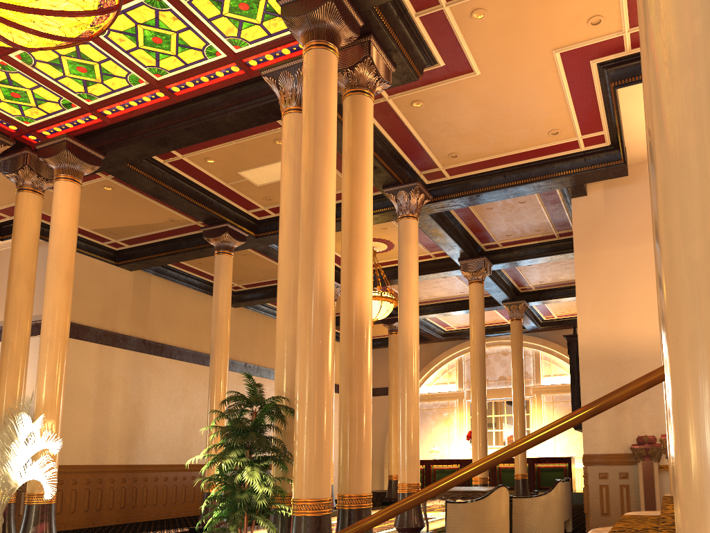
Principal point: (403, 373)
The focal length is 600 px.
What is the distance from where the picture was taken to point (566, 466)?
59.6ft

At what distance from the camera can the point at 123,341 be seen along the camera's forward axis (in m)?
14.1

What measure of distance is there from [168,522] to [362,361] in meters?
9.78

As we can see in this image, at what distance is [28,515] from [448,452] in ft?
53.4

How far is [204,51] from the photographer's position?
287 inches

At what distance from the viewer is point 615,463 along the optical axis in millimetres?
9931

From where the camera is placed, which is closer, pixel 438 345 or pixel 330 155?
pixel 330 155

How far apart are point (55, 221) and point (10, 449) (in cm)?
324

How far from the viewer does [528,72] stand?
7.81 meters

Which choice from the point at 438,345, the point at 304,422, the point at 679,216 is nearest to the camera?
the point at 679,216

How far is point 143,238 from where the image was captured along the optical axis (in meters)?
13.2

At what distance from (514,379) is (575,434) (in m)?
4.97

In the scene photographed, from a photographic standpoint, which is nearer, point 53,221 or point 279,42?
point 279,42

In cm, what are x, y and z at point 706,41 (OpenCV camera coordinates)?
(35, -39, 71)

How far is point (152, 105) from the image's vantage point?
8.31 metres

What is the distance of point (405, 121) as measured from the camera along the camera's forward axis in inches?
348

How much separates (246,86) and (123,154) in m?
2.49

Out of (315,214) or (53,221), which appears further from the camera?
(53,221)

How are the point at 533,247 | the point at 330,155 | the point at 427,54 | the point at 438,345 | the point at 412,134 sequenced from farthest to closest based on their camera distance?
the point at 438,345 > the point at 533,247 > the point at 412,134 > the point at 427,54 > the point at 330,155

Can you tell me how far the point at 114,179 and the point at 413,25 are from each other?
20.6 feet

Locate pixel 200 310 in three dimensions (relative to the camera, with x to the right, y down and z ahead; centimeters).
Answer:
(-555, -174, 1652)

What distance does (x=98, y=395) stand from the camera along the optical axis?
13351 millimetres

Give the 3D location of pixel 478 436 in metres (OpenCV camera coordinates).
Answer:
(1.71, 1.39, 13.37)
